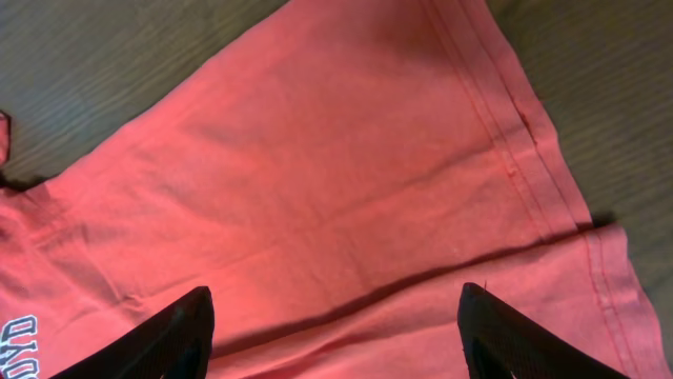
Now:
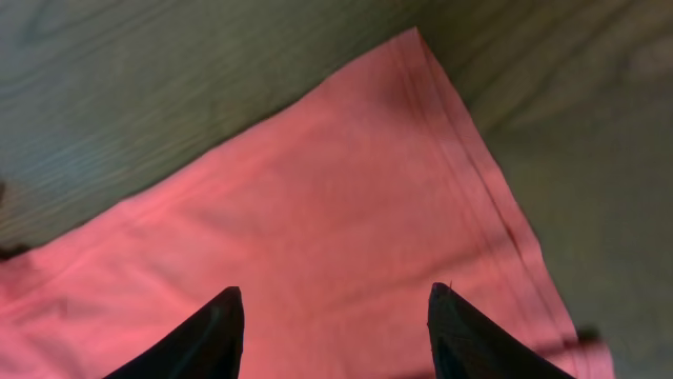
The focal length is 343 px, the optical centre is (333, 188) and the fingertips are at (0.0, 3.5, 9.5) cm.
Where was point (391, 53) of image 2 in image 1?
out of view
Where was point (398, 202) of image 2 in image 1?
[406, 99]
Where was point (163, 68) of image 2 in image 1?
out of view
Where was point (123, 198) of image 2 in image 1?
[126, 121]
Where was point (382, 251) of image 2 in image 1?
[391, 151]
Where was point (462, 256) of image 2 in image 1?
[473, 149]
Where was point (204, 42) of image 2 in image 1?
out of view
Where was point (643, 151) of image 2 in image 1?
out of view
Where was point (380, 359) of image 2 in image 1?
[392, 257]
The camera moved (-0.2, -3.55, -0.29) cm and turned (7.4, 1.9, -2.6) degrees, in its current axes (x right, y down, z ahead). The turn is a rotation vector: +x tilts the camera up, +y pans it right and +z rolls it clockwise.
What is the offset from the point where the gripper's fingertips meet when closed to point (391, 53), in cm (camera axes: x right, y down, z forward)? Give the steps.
Same point in image 1: out of view, so can't triangulate
Depth by eye ~ 22.5 cm
Right of the camera = (x - centre x) * depth / focal length = (391 - 333) * 22.5 / 343 = 3.8 cm
Down from the camera = (y - centre y) * depth / focal length = (53 - 188) * 22.5 / 343 = -8.9 cm
From the fingertips = (right, down, depth) - fingertips = (3.8, -8.9, 22.5) - (0.0, 3.5, 9.5) = (3.8, -12.4, 13.0) cm
Is that point where the fingertips would close? no
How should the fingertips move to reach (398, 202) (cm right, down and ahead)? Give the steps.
Same point in image 1: (406, 99)
Lens distortion: small
With the camera's turn undone = (406, 99) rotated by (-7.4, -1.9, 2.6) degrees = (395, 148)
Disparity in y = 148 - 202 = -54 px
Pixels from centre = 148 - 188 = -40 px
Depth = (focal length * move down - pixels from centre * move ahead) / disparity = (343 * (-3.55) - (-40) * (-0.29)) / (-54) = (-1217.65 - 11.6) / (-54) = -1229.25 / (-54) = 22.8 cm
Right of the camera = (x - centre x) * depth / focal length = (398 - 333) * 22.8 / 343 = 4.3 cm
Down from the camera = (y - centre y) * depth / focal length = (202 - 188) * 22.8 / 343 = 0.9 cm
From the fingertips = (right, down, depth) - fingertips = (4.3, 0.9, 22.8) - (0.0, 3.5, 9.5) = (4.3, -2.6, 13.3) cm
Is that point where the fingertips would close? no
